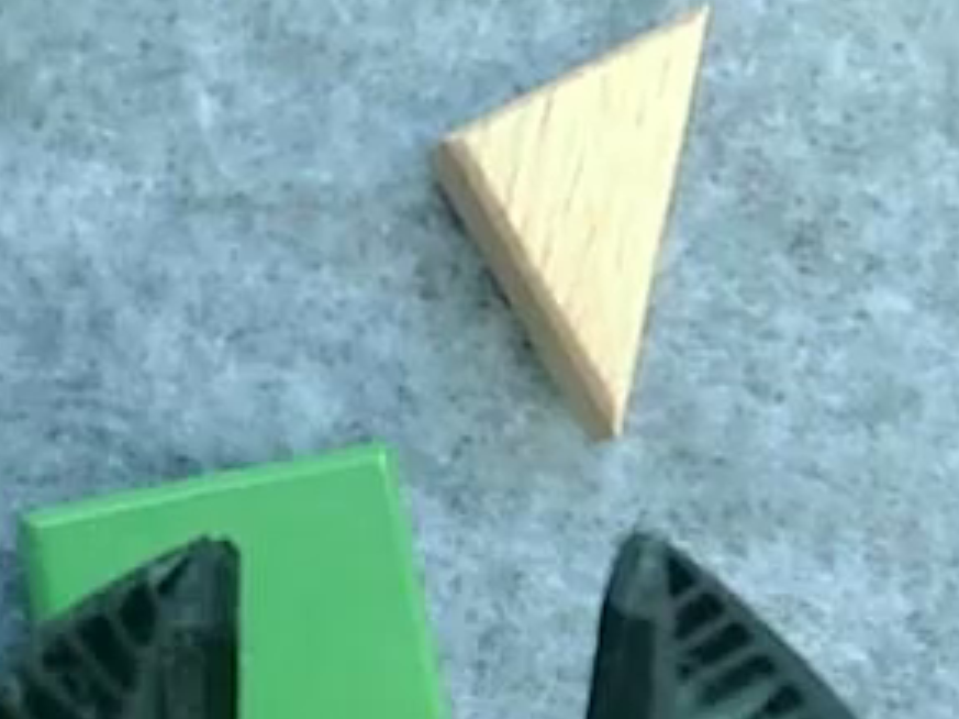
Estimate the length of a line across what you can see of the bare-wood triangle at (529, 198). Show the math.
Actual span ≈ 2.4 cm
Opposite edges: (441, 181), (667, 226)
Span in pixels = √((667 − 441)² + (226 − 181)²) = 230 px
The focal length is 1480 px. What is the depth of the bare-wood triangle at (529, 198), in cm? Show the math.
Depth = focal length × actual span / span in pixels = 1480 × 2.4 / 230 = 15.4 cm
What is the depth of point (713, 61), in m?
0.168
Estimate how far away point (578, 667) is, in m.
0.151
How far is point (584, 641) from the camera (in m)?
0.152
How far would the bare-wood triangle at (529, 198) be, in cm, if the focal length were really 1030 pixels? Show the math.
Depth = focal length × actual span / span in pixels = 1030 × 2.4 / 230 = 10.7 cm
